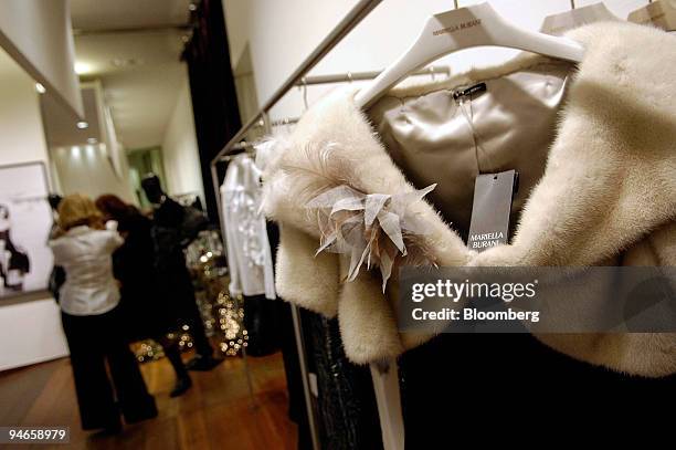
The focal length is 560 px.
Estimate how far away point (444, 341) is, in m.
1.821
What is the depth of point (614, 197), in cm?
158.8
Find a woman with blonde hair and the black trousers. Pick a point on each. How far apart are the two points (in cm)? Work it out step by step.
Woman with blonde hair: pixel (96, 321), depth ~ 380.4 cm
Black trousers: pixel (95, 375), depth ~ 362.6 cm
Offset across the image ~ 32.5 cm
Depth offset = 380.4 - 362.6 = 17.8 cm
Straight-line distance = sqrt(offset across the image**2 + depth offset**2) = sqrt(32.5**2 + 17.8**2) = 37.1 cm
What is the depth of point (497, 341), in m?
1.768
